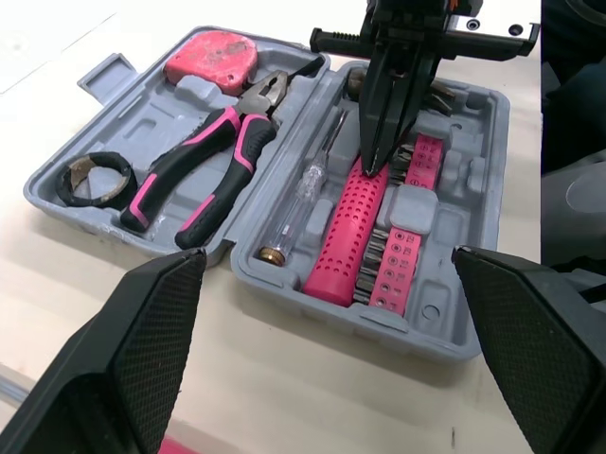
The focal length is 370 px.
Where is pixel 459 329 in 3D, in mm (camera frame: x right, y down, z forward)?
(68, 44, 160)

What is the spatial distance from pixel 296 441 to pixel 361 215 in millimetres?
105

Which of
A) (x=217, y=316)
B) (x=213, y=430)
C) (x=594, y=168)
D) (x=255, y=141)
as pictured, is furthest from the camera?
(x=594, y=168)

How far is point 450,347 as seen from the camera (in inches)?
5.90

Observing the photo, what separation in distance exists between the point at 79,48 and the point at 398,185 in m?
0.308

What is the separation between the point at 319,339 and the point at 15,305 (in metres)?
0.151

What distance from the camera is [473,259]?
9.4 centimetres

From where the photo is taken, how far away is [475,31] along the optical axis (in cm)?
17.8

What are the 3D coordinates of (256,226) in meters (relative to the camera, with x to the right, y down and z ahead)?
(-0.023, -0.001, 0.187)

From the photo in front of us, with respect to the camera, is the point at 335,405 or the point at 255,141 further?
the point at 255,141

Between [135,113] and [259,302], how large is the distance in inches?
6.35

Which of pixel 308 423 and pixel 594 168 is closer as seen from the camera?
pixel 308 423

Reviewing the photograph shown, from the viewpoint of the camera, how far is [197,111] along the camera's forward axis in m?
0.256

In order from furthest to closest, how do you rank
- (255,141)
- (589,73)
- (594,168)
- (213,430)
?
(589,73) > (594,168) > (255,141) > (213,430)

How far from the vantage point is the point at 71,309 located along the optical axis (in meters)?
0.180

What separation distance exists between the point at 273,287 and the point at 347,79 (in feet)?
0.565

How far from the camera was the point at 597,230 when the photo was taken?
12.19 inches

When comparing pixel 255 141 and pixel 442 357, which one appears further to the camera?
pixel 255 141

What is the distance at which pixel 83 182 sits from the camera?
0.716 feet

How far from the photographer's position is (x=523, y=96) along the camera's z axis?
0.859 ft

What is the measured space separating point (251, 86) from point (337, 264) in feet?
0.539

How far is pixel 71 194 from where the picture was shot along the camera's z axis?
0.685 ft

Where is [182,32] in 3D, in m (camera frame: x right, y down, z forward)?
(-0.108, -0.177, 0.333)
